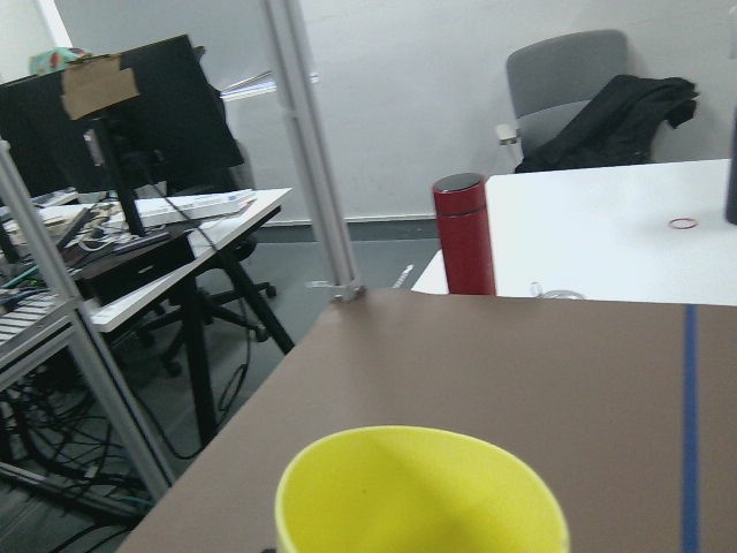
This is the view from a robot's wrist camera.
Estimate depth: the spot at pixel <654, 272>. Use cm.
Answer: 78.2 centimeters
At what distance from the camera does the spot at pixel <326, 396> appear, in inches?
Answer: 20.5 inches
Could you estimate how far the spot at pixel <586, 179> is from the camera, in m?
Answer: 1.126 meters
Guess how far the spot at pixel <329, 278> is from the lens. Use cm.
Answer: 68.2 centimeters
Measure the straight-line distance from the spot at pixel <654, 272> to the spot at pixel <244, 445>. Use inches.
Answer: 24.7 inches
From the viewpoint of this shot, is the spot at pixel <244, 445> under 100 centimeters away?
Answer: yes
